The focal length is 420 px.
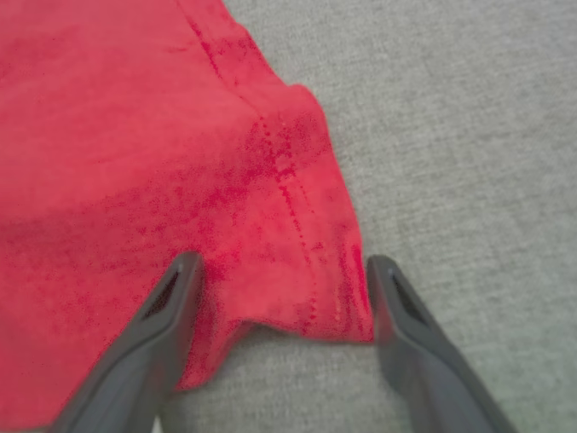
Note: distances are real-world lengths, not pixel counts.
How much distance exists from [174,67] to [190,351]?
0.092 meters

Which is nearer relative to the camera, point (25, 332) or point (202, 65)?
point (25, 332)

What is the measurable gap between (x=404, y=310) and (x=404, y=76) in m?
0.078

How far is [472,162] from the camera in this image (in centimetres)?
10.8

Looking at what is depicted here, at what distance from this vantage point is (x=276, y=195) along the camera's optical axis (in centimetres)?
11.0

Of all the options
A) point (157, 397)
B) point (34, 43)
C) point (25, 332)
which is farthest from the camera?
point (34, 43)

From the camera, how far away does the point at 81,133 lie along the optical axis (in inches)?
4.80

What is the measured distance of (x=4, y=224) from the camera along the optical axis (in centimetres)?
10.2

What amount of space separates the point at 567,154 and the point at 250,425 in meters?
0.100

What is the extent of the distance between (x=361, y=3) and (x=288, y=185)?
3.39 inches

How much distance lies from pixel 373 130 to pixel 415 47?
0.038m

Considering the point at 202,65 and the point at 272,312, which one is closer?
the point at 272,312

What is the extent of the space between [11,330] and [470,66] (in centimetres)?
14.5

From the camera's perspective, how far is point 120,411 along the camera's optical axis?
0.210 ft

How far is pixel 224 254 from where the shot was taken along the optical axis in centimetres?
10.6

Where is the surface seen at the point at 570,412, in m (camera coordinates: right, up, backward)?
(0.054, -0.037, -0.076)

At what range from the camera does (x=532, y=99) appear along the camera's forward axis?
0.379ft

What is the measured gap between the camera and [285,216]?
0.107 metres

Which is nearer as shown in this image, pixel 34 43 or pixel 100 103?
pixel 100 103

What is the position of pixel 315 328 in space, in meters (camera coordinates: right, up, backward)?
(0.006, -0.025, -0.092)

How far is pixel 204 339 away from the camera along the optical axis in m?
0.096

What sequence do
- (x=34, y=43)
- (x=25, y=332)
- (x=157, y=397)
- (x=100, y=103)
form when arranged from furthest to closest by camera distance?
(x=34, y=43), (x=100, y=103), (x=25, y=332), (x=157, y=397)

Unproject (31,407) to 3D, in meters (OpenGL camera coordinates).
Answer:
(-0.061, -0.045, -0.095)
